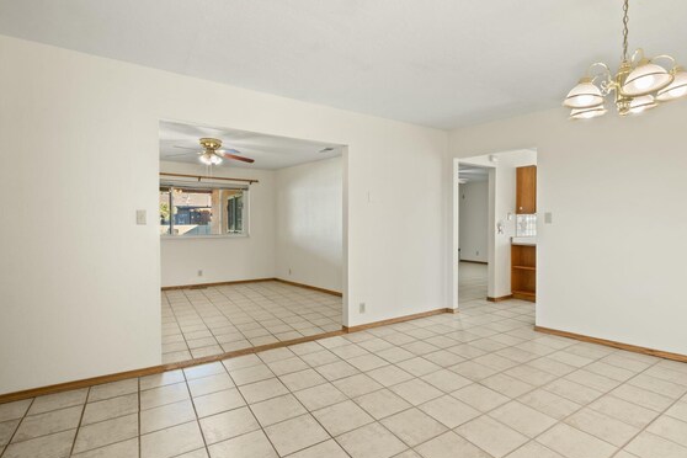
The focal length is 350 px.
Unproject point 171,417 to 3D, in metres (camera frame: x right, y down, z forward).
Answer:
(-1.13, 1.25, 2.32)

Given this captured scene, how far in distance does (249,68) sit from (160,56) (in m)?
0.66

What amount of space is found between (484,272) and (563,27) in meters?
7.40

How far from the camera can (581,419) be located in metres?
2.19

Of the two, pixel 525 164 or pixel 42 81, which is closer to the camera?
pixel 42 81

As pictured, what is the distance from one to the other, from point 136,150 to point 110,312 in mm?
1318

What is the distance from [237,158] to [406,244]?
2.69 metres

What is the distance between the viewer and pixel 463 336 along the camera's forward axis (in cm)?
390

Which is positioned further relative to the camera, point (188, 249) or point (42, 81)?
point (188, 249)

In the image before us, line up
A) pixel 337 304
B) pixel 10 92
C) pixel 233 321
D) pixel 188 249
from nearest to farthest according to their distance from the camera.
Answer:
pixel 10 92 < pixel 233 321 < pixel 337 304 < pixel 188 249

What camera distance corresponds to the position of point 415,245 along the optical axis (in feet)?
15.6

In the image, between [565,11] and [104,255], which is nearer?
[565,11]

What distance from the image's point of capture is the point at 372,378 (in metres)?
2.85

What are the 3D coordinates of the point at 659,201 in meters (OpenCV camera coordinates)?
(2.98, -0.26, 3.21)

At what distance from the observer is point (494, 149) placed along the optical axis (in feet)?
14.7

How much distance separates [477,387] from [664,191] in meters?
2.57

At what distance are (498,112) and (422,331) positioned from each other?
2.76 metres

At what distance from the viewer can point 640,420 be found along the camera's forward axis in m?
2.17

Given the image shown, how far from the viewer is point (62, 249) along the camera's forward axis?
8.79 ft

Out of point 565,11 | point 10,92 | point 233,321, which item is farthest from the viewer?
point 233,321

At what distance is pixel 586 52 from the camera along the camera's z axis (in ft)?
8.63

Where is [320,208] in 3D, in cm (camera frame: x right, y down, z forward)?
(-43, -38, 668)

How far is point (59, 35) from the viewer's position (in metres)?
2.51
